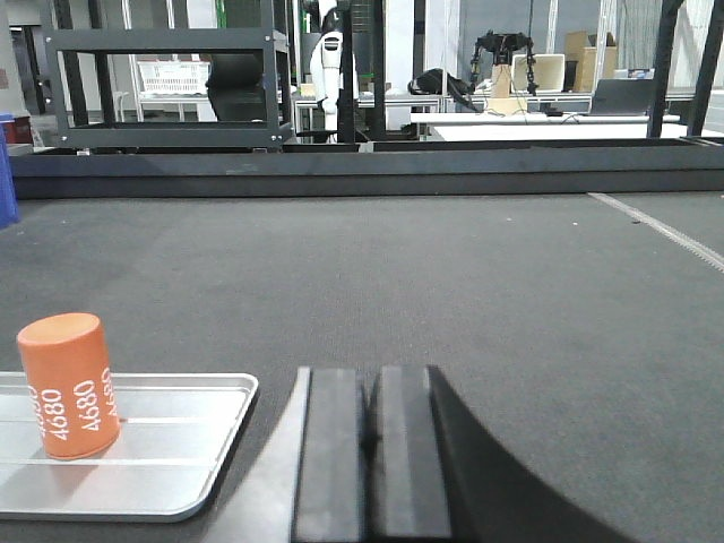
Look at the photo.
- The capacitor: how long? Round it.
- 9 cm
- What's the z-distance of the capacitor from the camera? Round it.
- 34 cm
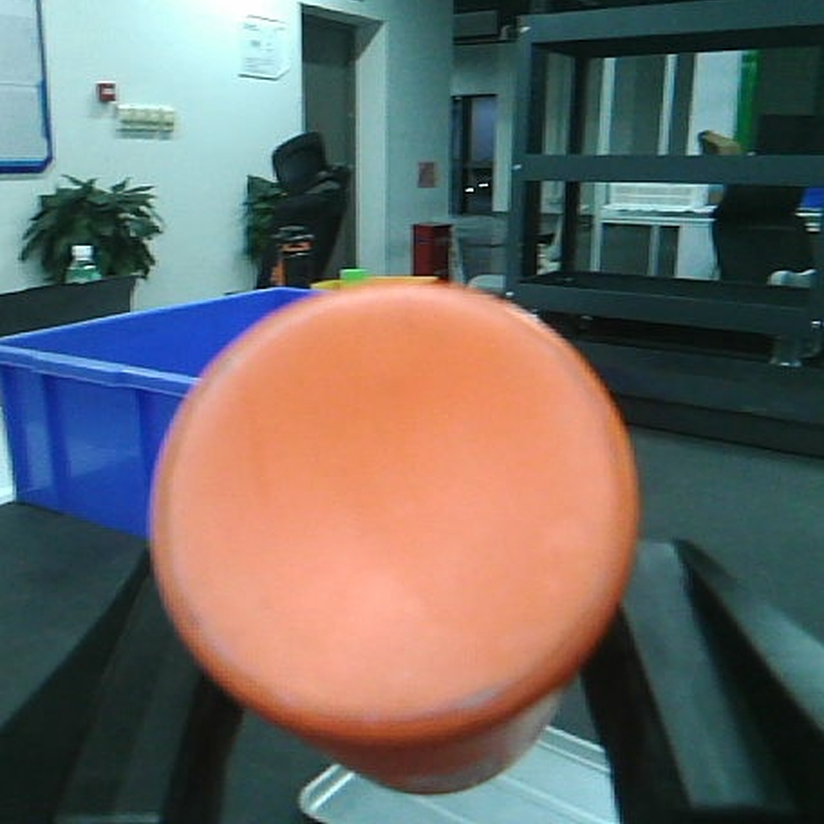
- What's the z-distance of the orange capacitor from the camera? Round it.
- 9 cm
